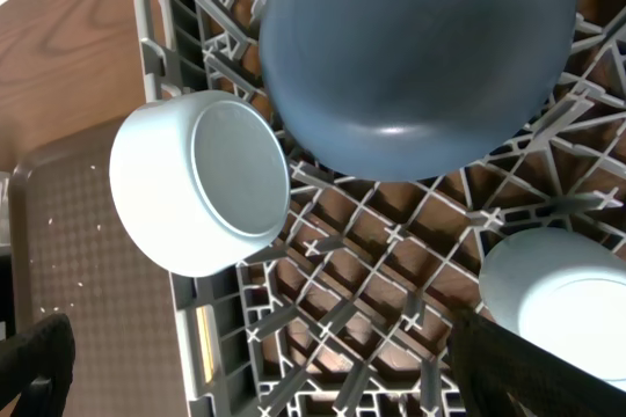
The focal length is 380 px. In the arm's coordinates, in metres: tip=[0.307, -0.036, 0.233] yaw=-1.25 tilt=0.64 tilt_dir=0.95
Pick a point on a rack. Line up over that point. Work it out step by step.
Rack: at (363, 289)
Where the gripper would land: (380, 268)
Error right in the picture ≈ -0.014 m
Error up in the picture ≈ -0.017 m
Picture right, in the arm's axes = (cos(yaw), sin(yaw)) = (cos(-1.25), sin(-1.25)) = (0.315, -0.949)
Picture up, in the arm's axes = (-sin(yaw), cos(yaw)) = (0.949, 0.315)
Move = error right × picture right + error up × picture up = -0.014 × (0.315, -0.949) + (-0.017) × (0.949, 0.315) = (-0.021, 0.008) m
New position = tip + move = (0.307, -0.036) + (-0.021, 0.008) = (0.286, -0.028) m
Distance to move = √((-0.021)² + 0.008²) = 0.022 m
Already lined up (within 0.02 m)? 0.022 ≥ 0.02, so no
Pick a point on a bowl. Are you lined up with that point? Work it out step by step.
Bowl: at (206, 184)
Where the gripper would land: (380, 268)
Error right in the picture ≈ -0.063 m
Error up in the picture ≈ 0.052 m
Picture right, in the arm's axes = (cos(yaw), sin(yaw)) = (cos(-1.25), sin(-1.25)) = (0.315, -0.949)
Picture up, in the arm's axes = (-sin(yaw), cos(yaw)) = (0.949, 0.315)
Move = error right × picture right + error up × picture up = -0.063 × (0.315, -0.949) + 0.052 × (0.949, 0.315) = (0.030, 0.076) m
New position = tip + move = (0.307, -0.036) + (0.030, 0.076) = (0.337, 0.040) m
Distance to move = √(0.030² + 0.076²) = 0.082 m
Lined up (within 0.02 m)? 0.082 ≥ 0.02, so no
